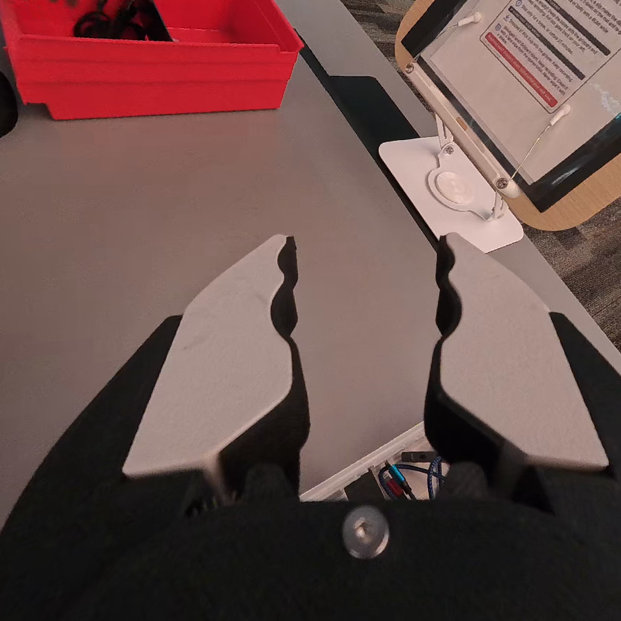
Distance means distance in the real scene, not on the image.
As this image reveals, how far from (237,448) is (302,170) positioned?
1.576ft

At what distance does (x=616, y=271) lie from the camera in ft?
5.48

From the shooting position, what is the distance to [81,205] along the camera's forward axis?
414 mm

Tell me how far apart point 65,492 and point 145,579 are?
0.89 inches

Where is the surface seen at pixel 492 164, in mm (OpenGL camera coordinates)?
(193, 155, -372)

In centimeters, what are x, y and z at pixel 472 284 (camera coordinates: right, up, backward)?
(4.2, 0.7, -9.6)

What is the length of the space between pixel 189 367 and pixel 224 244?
1.180 ft

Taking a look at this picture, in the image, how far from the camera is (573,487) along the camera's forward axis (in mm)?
57

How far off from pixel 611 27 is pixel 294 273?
1.301ft

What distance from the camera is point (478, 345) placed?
0.08 metres

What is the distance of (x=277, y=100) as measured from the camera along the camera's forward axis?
53.0cm

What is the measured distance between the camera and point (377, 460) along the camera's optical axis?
0.27m

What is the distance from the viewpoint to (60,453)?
74 millimetres

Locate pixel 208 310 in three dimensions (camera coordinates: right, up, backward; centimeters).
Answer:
(-2.3, 0.1, -9.9)

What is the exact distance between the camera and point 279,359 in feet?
0.28

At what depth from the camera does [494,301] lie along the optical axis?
90 mm
